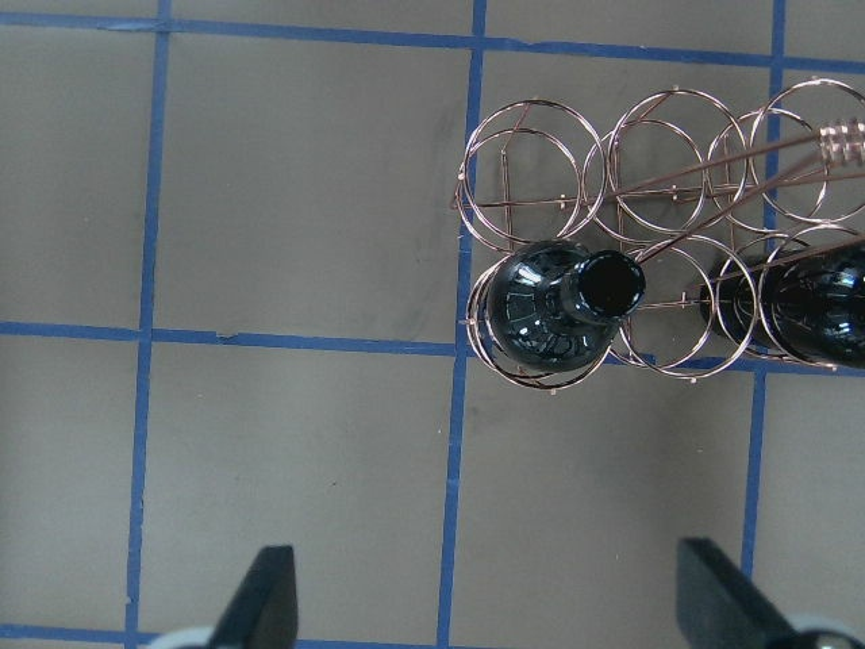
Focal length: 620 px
basket position in the image = (835, 137)
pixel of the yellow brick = no yellow brick in view
